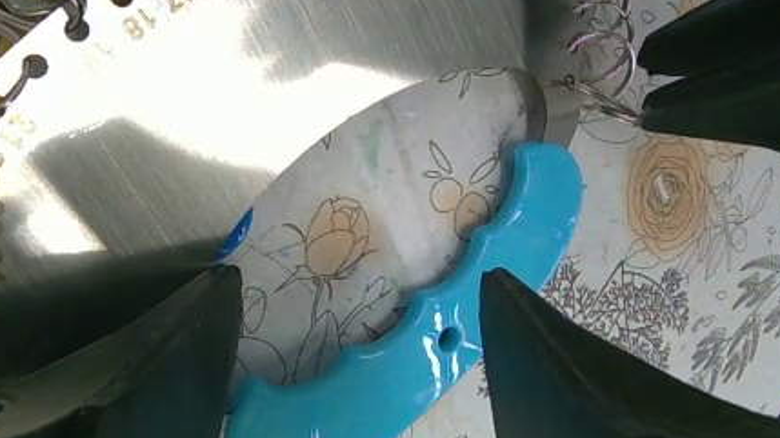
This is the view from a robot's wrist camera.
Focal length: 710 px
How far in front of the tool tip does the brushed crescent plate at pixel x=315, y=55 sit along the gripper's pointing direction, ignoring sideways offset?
Roughly 3.3 cm
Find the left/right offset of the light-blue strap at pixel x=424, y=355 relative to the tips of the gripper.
Right: 1.6 cm
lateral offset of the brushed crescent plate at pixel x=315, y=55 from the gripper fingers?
Left: 0.8 cm
